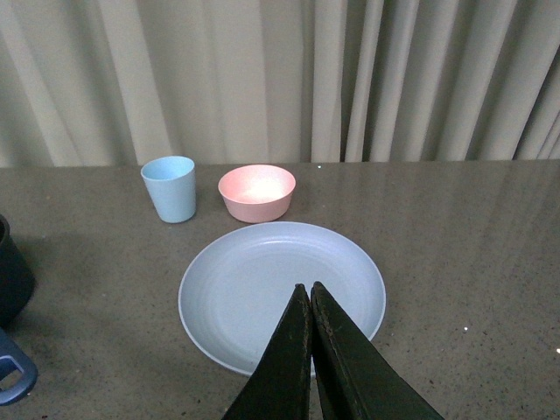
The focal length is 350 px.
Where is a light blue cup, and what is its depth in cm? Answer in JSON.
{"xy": [166, 190], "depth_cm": 48.3}
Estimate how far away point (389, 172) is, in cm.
65.8
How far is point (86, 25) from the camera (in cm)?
57.3
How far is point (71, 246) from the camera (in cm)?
48.4
